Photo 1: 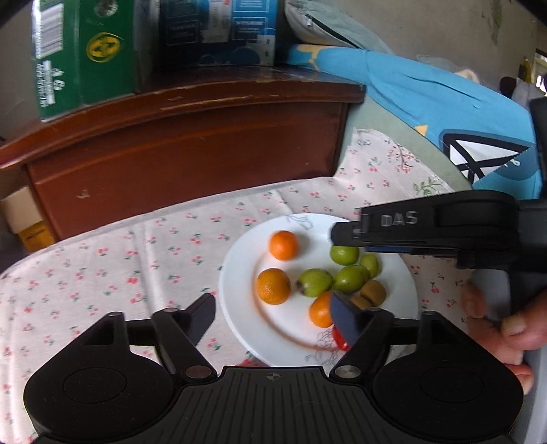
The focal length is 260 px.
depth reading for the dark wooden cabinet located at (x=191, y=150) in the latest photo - 27.9 centimetres
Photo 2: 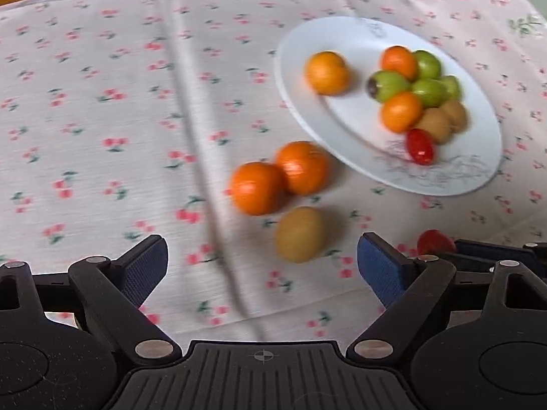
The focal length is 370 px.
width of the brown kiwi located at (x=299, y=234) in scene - 2.7 centimetres
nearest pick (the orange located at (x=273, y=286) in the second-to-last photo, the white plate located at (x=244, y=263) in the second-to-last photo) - The orange
